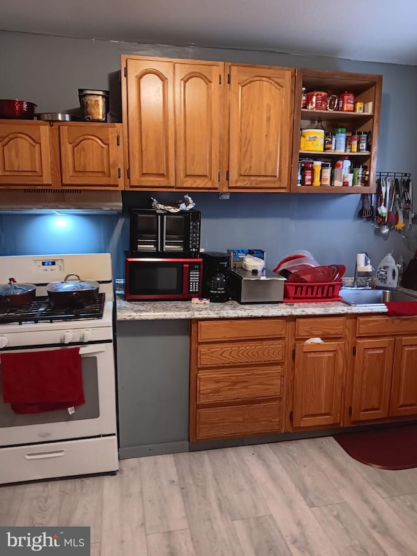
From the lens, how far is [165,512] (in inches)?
79.4

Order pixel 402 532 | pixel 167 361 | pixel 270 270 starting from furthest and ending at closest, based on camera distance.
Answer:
pixel 270 270
pixel 167 361
pixel 402 532

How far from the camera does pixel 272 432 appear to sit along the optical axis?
2557mm

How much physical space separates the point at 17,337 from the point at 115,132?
1.21m

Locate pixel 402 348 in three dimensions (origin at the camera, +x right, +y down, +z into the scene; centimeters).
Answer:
(120, 44, 262)

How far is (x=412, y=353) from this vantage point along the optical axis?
8.66 ft

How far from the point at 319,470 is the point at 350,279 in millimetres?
1397

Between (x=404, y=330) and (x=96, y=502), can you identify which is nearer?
(x=96, y=502)

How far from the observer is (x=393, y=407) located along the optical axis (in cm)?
268

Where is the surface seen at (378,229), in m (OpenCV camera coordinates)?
(1.27, -0.37, 3.16)

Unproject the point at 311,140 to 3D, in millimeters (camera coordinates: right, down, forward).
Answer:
(659, -877, 2686)

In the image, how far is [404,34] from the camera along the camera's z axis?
2479mm

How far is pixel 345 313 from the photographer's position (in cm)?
250

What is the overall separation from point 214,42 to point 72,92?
3.05ft

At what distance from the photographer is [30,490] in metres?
2.15

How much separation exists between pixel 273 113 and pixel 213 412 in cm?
181

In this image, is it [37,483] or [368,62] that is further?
[368,62]

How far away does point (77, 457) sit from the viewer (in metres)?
2.21

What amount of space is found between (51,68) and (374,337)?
8.35 feet

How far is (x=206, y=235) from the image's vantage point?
9.52 ft

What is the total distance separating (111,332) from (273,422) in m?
1.14

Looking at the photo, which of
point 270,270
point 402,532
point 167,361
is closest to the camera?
point 402,532

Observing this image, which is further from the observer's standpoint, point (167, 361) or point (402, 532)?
point (167, 361)
